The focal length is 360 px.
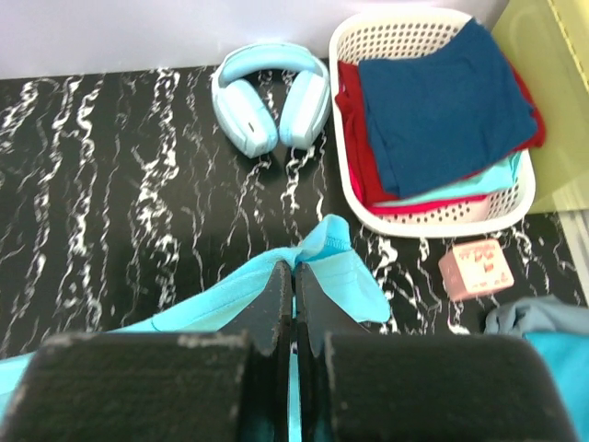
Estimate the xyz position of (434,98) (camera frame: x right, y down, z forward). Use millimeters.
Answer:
(188, -174, 494)

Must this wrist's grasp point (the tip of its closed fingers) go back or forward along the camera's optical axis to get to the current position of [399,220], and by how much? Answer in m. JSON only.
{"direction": "forward", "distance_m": 0.366}

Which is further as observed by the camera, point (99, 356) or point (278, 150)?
point (278, 150)

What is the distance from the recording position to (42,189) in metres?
0.552

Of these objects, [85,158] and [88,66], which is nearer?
[85,158]

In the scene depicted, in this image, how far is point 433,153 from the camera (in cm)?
47.6

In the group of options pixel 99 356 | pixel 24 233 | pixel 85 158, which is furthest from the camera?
pixel 85 158

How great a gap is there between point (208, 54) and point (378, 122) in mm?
317

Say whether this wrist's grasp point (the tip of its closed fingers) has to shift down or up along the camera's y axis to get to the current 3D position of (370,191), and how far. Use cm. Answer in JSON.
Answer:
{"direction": "up", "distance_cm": 6.2}

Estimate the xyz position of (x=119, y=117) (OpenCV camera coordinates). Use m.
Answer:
(-0.297, -0.178, 0.593)

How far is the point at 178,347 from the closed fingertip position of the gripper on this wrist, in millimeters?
117

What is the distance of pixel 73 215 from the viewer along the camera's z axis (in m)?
0.537

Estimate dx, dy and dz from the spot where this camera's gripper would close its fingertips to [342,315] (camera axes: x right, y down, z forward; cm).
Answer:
(1.3, 0.4, -5.8)

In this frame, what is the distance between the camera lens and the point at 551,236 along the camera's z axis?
51.2 cm

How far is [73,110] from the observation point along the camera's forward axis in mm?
600

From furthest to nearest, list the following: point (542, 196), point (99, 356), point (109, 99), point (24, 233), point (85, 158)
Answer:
1. point (109, 99)
2. point (85, 158)
3. point (24, 233)
4. point (542, 196)
5. point (99, 356)

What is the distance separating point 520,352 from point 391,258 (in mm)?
487

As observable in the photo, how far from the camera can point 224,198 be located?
1.776 ft

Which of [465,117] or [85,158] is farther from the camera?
[85,158]

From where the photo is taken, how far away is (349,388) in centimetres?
3.1

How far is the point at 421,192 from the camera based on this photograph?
47.4cm

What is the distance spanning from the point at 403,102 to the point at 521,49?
0.555ft

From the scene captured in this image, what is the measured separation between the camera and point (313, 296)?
105 millimetres

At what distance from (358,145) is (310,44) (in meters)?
0.229

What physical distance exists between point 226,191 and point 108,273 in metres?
0.205

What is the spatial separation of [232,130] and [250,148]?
0.036 metres

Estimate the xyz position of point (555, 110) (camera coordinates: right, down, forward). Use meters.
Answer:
(0.312, -0.138, 0.432)
